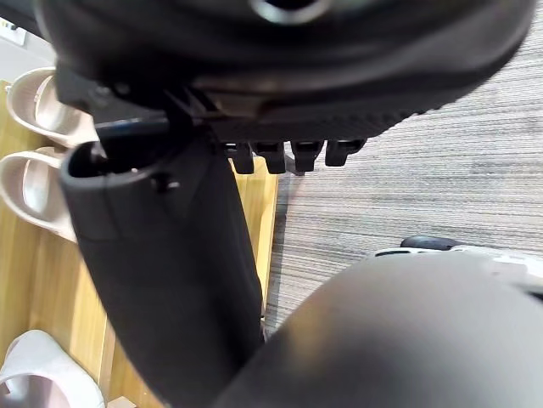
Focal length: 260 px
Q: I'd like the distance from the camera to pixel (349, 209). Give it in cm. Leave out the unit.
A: 58
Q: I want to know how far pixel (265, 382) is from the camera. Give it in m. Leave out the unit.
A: 0.06
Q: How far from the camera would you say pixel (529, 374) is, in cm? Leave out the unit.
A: 5
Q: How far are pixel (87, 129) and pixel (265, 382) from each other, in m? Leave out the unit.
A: 0.33
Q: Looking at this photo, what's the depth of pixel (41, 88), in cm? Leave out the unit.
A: 29
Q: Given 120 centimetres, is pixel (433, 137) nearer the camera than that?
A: Yes
